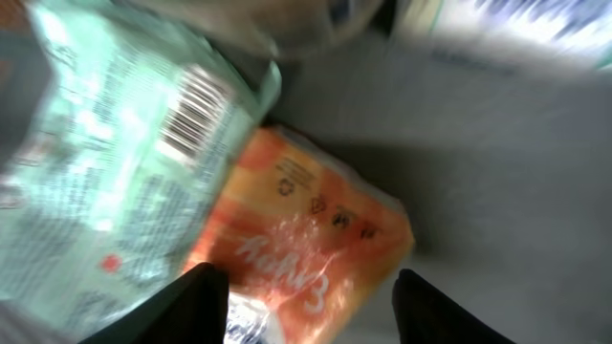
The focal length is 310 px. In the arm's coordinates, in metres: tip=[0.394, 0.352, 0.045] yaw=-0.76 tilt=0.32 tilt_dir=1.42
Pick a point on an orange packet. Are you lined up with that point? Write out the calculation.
Orange packet: pixel (307, 238)
Spot straight below the gripper: (304, 282)
Gap right in the picture ≈ 0.001 m
Gap up in the picture ≈ 0.015 m
Picture right, in the arm's axes = (cos(yaw), sin(yaw)) = (cos(-0.76), sin(-0.76)) = (0.725, -0.689)
Picture up, in the arm's axes = (-sin(yaw), cos(yaw)) = (0.689, 0.725)
Move = gap right · picture right + gap up · picture up = 0.001 · (0.725, -0.689) + 0.015 · (0.689, 0.725) = (0.011, 0.010) m
New position = tip + move = (0.394, 0.352) + (0.011, 0.010) = (0.405, 0.362) m
Length of the move = √(0.011² + 0.010²) = 0.015 m
Lined up (within 0.02 m)? 0.015 < 0.02, so yes
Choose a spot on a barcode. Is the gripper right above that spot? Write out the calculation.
Barcode: pixel (192, 123)
Spot straight below the gripper: (304, 282)
Gap right in the picture ≈ -0.036 m
Gap up in the picture ≈ 0.048 m
Picture right, in the arm's axes = (cos(yaw), sin(yaw)) = (cos(-0.76), sin(-0.76)) = (0.725, -0.689)
Picture up, in the arm's axes = (-sin(yaw), cos(yaw)) = (0.689, 0.725)
Move = gap right · picture right + gap up · picture up = -0.036 · (0.725, -0.689) + 0.048 · (0.689, 0.725) = (0.007, 0.060) m
New position = tip + move = (0.394, 0.352) + (0.007, 0.060) = (0.401, 0.412) m
Length of the move = √(0.007² + 0.060²) = 0.060 m
Lined up (within 0.02 m)? 0.060 ≥ 0.02, so no
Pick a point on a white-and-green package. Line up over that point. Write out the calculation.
White-and-green package: pixel (151, 114)
Spot straight below the gripper: (304, 282)
Gap right in the picture ≈ -0.049 m
Gap up in the picture ≈ 0.050 m
Picture right, in the arm's axes = (cos(yaw), sin(yaw)) = (cos(-0.76), sin(-0.76)) = (0.725, -0.689)
Picture up, in the arm's axes = (-sin(yaw), cos(yaw)) = (0.689, 0.725)
Move = gap right · picture right + gap up · picture up = -0.049 · (0.725, -0.689) + 0.050 · (0.689, 0.725) = (-0.001, 0.070) m
New position = tip + move = (0.394, 0.352) + (-0.001, 0.070) = (0.393, 0.422) m
Length of the move = √((-0.001)² + 0.070²) = 0.070 m
Lined up before moving (within 0.02 m)? 0.070 ≥ 0.02, so no
